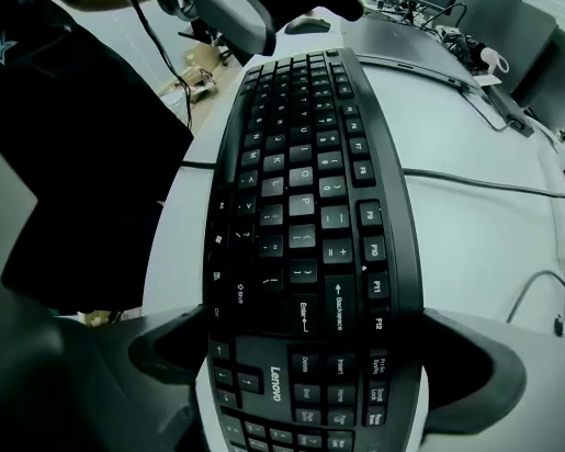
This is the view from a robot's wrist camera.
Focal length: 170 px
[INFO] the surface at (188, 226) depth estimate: 15.1cm
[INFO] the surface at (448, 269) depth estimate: 8.2cm
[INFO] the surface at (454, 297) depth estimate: 7.6cm
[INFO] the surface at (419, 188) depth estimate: 10.2cm
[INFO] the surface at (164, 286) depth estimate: 14.0cm
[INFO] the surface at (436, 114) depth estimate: 12.6cm
